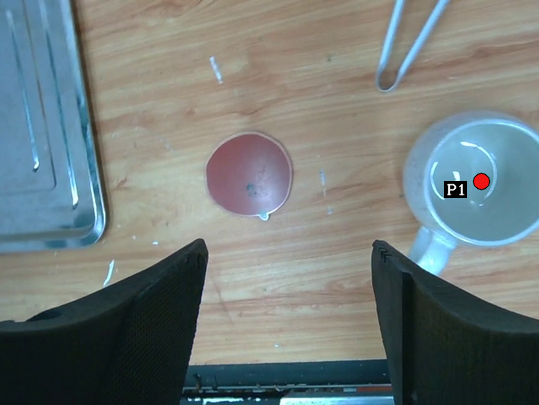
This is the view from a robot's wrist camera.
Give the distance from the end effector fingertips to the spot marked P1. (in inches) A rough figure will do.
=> 9
